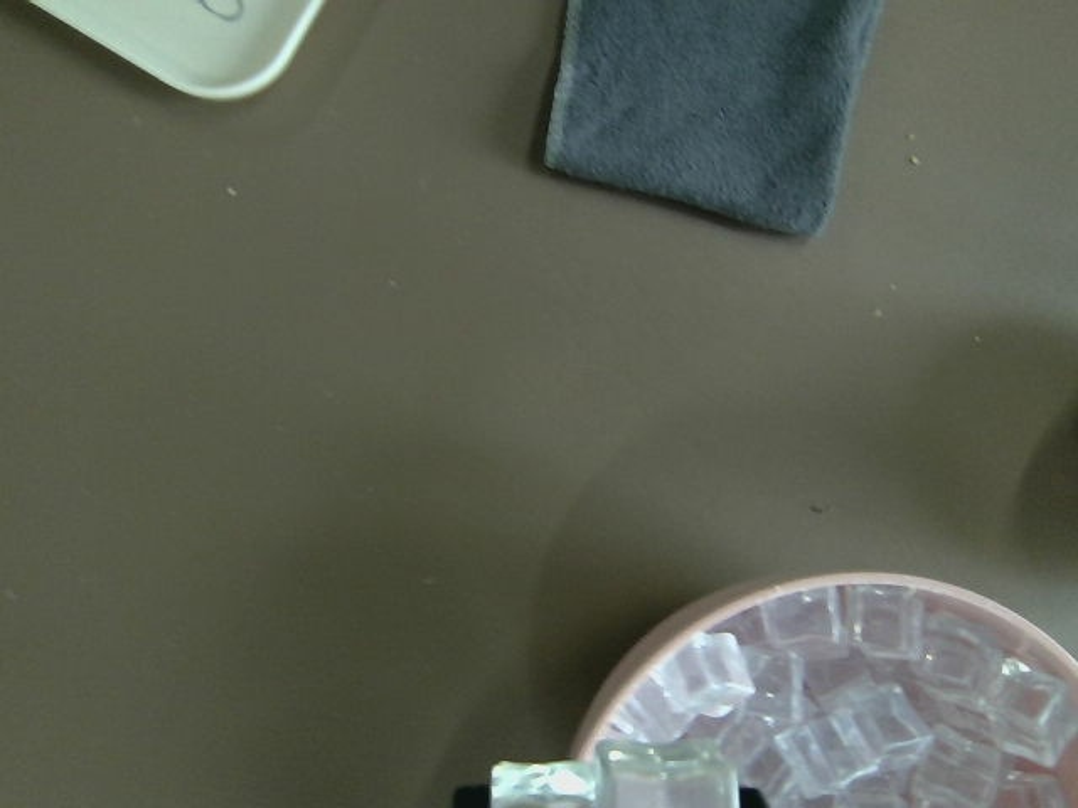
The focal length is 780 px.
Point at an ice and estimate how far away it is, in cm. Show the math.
Position in the image: (686, 773)
Opposite edges: (600, 774), (735, 774)
Apparent size = 735 - 600 = 135 px
Real size ≈ 2.3 cm
Depth = focal length * real size / apparent size = 780 * 2.3 / 135 = 13.3 cm
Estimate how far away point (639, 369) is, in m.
0.335
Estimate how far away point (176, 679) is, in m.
0.322
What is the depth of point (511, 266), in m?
0.331
